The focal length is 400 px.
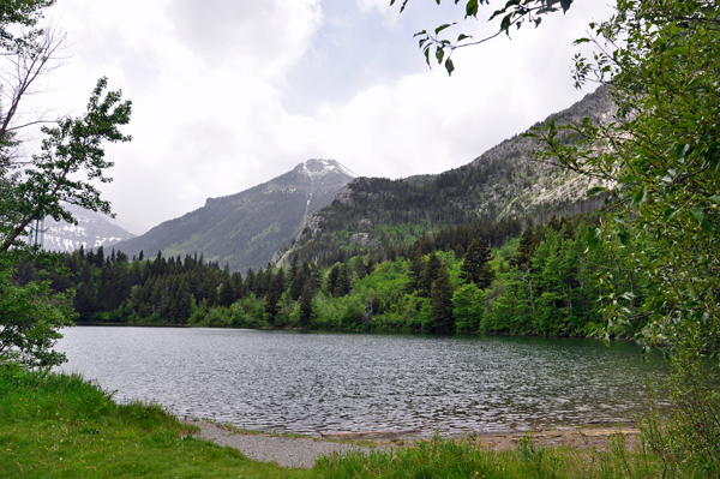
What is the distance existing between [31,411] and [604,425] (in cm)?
2532

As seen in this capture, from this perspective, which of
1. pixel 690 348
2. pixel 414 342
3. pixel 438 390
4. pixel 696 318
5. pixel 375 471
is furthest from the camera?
pixel 414 342

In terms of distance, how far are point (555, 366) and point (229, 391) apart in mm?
32100

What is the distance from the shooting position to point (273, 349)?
63031mm

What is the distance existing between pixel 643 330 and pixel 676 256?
7.72 feet

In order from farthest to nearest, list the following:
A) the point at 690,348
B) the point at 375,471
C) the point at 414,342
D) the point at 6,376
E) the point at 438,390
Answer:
the point at 414,342 → the point at 438,390 → the point at 6,376 → the point at 375,471 → the point at 690,348

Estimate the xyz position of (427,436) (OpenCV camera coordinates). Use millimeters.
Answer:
(3307, 9599, 19516)

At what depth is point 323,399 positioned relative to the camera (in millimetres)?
28891

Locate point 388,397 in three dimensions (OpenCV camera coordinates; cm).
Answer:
(204, 1144, 2891)

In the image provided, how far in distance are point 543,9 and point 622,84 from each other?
371cm

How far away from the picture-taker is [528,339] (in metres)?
78.1

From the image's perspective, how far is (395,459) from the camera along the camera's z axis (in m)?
8.01

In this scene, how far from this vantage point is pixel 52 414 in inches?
561

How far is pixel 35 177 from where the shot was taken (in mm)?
19859

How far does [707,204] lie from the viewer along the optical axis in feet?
13.4

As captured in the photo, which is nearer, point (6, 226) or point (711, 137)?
point (711, 137)

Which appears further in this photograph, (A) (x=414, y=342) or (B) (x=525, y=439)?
(A) (x=414, y=342)

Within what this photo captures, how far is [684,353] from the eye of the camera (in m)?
6.30

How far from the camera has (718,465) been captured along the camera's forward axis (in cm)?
627

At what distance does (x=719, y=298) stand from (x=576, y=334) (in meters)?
85.4

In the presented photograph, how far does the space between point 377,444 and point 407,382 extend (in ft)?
58.5

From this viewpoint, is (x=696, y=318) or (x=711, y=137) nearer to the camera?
(x=711, y=137)

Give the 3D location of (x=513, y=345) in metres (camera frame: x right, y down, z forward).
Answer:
(25.19, 17.39, 65.88)
